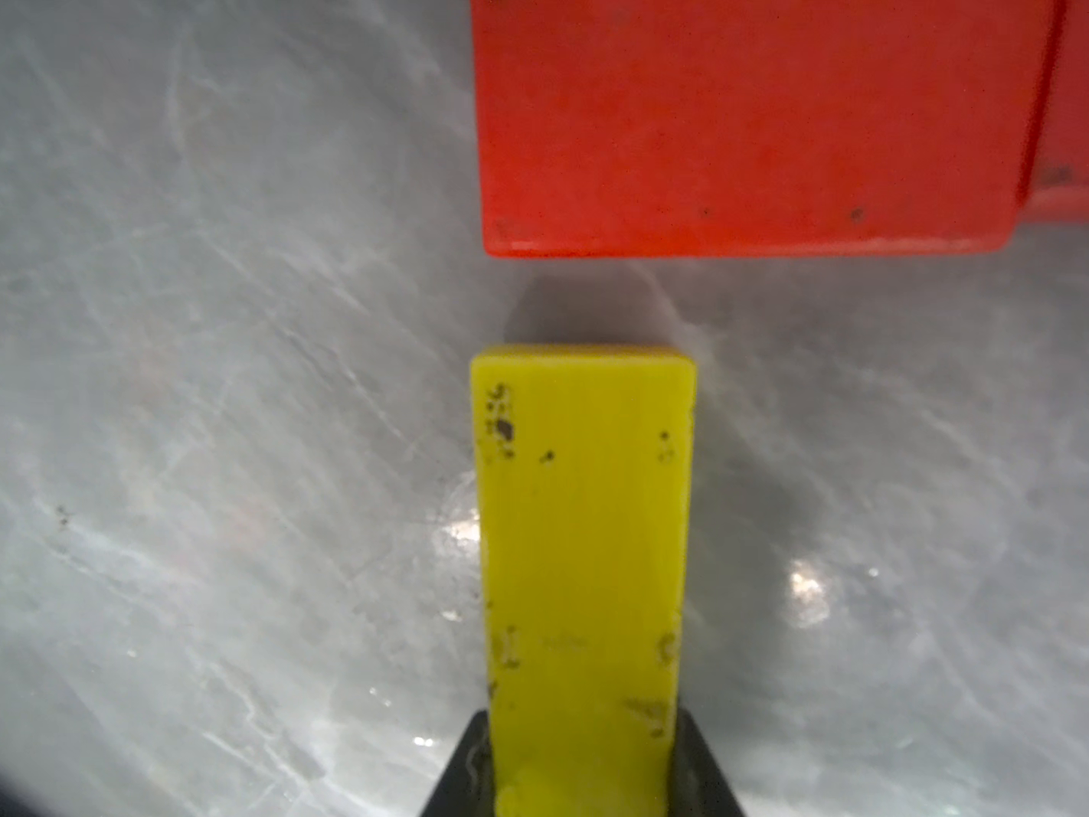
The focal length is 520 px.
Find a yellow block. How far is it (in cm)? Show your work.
Location: (613, 637)
Endpoints: (487, 627), (680, 627)
Apparent size = 680 - 487 = 193 px
Real size ≈ 2.8 cm
Depth = focal length × real size / apparent size = 520 × 2.8 / 193 = 7.5 cm
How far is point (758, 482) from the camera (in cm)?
8.1
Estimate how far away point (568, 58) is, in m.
0.056
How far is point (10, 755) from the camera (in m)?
0.123
